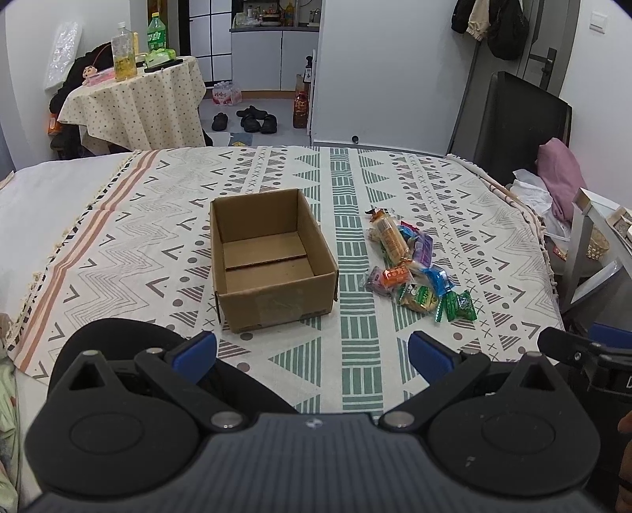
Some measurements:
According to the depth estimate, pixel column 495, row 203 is 0.628 m from the camera.
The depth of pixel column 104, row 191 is 0.641 m.
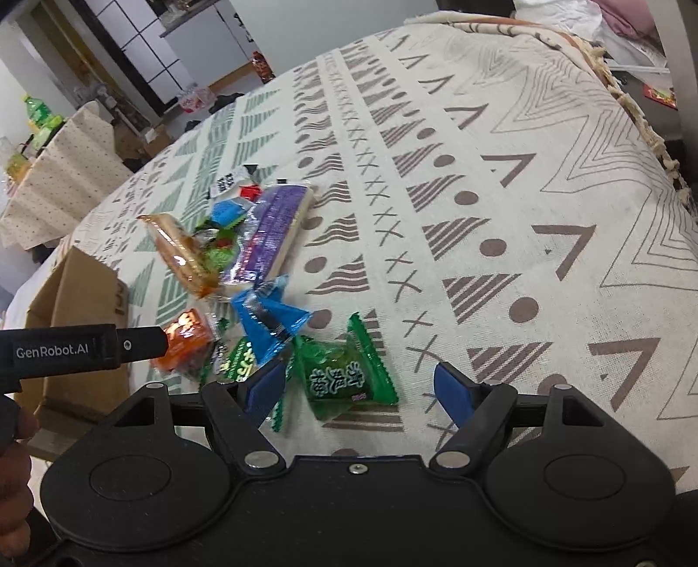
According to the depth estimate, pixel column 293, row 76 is 0.473 m from the camera.
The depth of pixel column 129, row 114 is 2.235 m.
